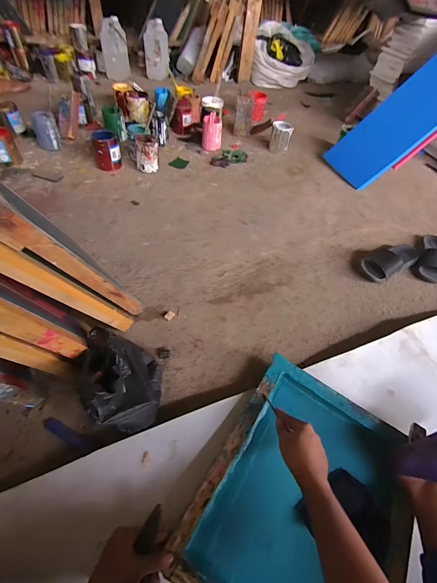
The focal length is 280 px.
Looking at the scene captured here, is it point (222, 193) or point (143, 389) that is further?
point (222, 193)

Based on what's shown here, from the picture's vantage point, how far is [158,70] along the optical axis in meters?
1.869

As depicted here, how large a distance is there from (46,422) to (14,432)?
0.065 meters

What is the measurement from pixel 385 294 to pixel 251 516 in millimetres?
734

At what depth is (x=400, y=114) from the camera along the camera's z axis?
1.277 meters

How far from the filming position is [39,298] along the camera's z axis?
57.8 cm

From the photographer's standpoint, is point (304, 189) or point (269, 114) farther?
point (269, 114)

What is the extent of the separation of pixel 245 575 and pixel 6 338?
1.877 ft

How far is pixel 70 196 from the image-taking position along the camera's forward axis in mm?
1101

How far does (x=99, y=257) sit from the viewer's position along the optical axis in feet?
3.019

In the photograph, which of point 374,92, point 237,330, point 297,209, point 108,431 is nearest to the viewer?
point 108,431

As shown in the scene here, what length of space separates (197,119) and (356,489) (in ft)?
5.721

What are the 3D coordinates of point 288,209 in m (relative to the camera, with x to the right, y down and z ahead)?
(0.288, -0.339, 1.155)

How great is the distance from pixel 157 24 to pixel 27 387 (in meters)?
2.160

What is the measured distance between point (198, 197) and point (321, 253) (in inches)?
21.22

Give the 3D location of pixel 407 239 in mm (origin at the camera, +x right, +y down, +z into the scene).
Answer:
(732, -200, 1089)

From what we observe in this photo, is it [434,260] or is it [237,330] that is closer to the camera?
[237,330]

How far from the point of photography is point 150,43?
1737 millimetres

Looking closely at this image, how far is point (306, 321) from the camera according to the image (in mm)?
823

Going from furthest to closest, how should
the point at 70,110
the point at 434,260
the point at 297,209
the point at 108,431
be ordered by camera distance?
the point at 70,110
the point at 297,209
the point at 434,260
the point at 108,431

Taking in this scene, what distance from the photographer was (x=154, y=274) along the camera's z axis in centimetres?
90.2

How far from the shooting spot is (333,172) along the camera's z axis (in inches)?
53.84

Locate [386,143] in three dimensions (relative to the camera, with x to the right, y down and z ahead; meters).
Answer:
(0.771, -0.680, 1.290)
